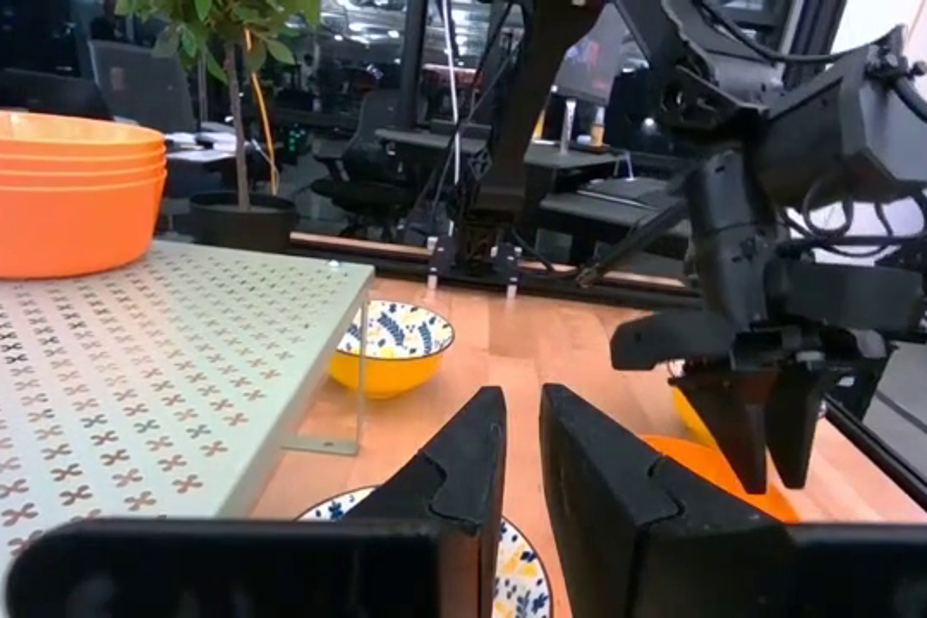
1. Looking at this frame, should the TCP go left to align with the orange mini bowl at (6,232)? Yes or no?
yes
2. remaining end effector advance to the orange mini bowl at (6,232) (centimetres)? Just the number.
15.3
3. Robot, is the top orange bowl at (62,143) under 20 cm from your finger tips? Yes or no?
no
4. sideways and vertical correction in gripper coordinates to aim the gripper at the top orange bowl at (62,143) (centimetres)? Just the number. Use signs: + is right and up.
-20.1, 4.3
